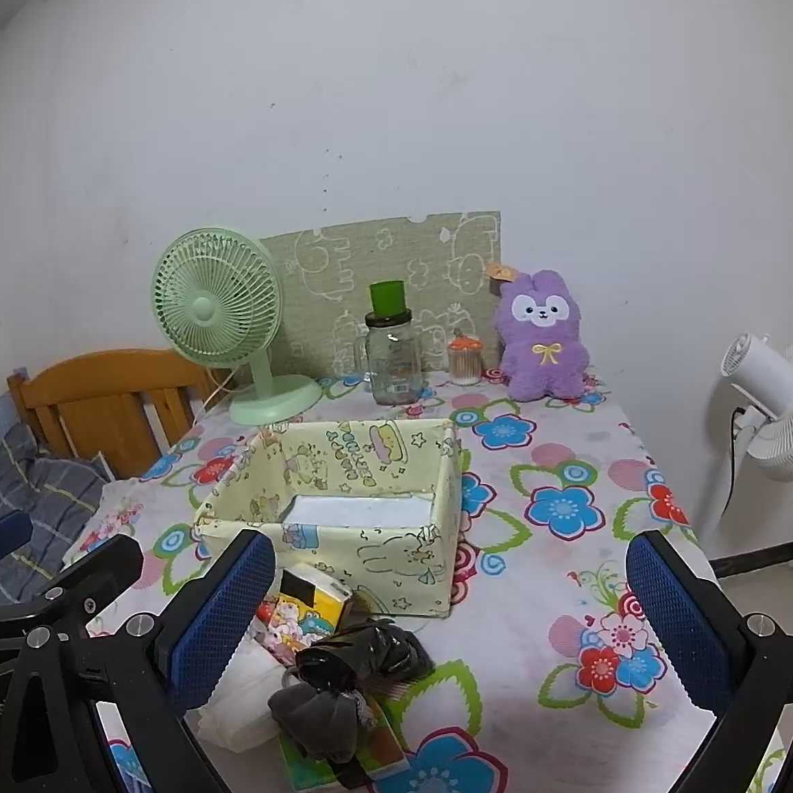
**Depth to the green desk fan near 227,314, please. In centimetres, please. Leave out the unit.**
51.6

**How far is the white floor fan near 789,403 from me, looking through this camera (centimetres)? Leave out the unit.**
55.7

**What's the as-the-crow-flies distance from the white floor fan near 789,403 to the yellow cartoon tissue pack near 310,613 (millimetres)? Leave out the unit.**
763

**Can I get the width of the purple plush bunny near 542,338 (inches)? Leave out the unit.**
5.0

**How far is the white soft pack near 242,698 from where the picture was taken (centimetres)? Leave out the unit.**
19.7

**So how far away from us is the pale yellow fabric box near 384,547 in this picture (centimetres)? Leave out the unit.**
26.6

